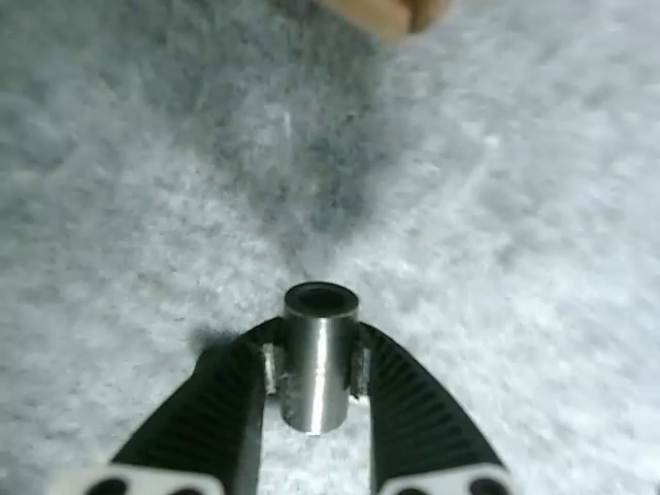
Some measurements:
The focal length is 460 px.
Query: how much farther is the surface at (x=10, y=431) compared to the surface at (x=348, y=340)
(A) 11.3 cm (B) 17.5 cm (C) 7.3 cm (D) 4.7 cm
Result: C
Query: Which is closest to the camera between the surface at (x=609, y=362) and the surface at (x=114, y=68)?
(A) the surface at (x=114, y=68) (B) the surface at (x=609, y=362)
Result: A
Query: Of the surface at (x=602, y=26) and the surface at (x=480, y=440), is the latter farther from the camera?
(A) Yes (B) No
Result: B
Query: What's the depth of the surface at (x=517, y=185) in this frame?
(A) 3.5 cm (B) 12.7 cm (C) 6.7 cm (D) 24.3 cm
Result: B
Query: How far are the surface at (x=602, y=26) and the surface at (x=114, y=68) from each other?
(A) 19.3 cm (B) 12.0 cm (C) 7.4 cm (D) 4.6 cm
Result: B
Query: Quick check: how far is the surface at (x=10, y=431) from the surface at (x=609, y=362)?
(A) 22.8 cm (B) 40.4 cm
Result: A
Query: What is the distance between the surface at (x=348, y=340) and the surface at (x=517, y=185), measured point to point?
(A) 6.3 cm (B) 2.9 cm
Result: A
